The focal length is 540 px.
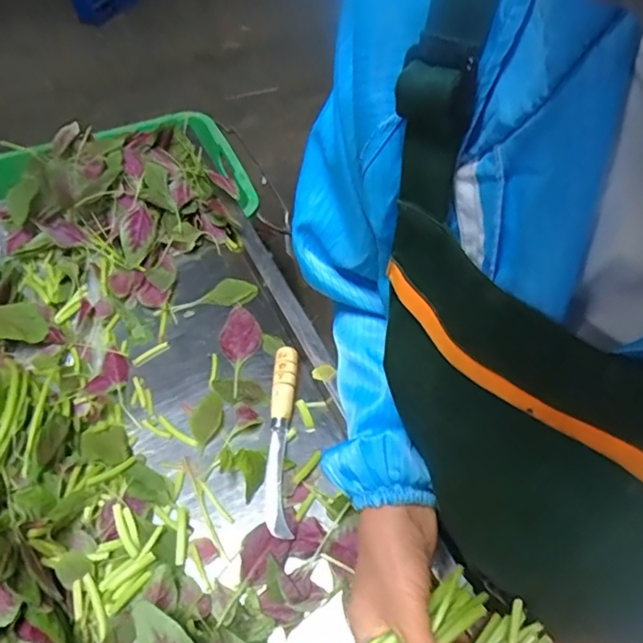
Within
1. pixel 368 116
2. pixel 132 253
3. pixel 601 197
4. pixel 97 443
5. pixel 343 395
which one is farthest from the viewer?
pixel 132 253

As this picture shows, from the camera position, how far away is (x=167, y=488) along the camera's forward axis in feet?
1.76

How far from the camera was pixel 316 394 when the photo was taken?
1.986ft

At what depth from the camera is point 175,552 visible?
0.50 metres

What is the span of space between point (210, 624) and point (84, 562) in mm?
123

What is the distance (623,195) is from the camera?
7.71 inches

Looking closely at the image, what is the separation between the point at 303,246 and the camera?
39.2 cm

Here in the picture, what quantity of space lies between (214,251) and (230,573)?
419mm

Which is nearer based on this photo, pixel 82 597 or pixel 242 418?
pixel 82 597

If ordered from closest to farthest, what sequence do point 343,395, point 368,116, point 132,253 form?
point 368,116 < point 343,395 < point 132,253

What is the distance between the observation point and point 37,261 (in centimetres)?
73.8

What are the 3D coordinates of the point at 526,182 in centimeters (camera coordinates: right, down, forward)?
(8.4, -5.7, 22.1)

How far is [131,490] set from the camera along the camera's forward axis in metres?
0.51

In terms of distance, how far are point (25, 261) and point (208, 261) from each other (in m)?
0.24

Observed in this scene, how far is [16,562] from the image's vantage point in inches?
17.08

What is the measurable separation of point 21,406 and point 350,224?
1.254ft

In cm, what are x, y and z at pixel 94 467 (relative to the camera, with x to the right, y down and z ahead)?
(-22.5, 14.5, 53.7)

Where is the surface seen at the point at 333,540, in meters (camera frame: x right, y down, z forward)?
(0.011, 0.198, 0.489)

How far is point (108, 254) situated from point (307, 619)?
1.660 ft

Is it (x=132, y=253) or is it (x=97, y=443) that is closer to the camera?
(x=97, y=443)

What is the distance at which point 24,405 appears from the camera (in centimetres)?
53.2

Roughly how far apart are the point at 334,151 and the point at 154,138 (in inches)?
20.54
